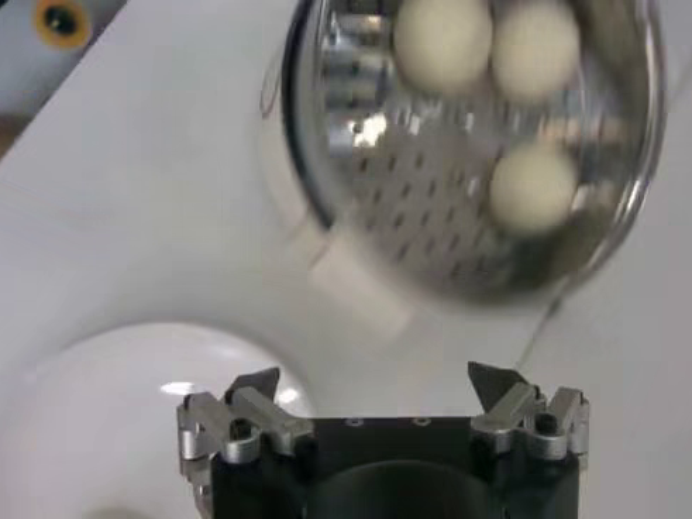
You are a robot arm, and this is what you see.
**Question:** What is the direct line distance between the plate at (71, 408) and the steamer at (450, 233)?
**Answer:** 36.9 centimetres

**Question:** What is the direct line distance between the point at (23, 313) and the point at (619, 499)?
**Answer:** 58.6 centimetres

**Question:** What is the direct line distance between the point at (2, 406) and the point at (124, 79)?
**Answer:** 30.3 centimetres

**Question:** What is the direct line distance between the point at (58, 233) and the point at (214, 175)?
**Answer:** 14.5 centimetres

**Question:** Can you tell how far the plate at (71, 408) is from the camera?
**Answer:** 41.6 centimetres

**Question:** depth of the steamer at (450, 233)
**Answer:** 38.4 centimetres

